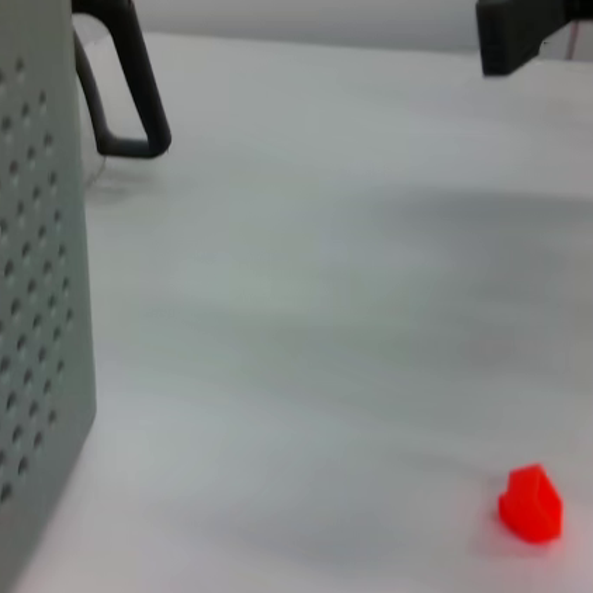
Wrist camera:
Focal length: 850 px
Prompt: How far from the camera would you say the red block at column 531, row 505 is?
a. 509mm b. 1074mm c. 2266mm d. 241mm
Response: d

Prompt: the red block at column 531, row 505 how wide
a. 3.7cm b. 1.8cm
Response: b

